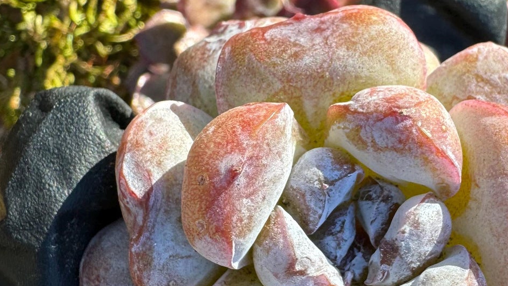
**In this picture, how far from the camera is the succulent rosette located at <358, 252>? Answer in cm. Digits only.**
13.6

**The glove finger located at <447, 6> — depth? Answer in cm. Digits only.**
17.4

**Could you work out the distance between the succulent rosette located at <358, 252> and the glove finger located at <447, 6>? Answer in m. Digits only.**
0.055

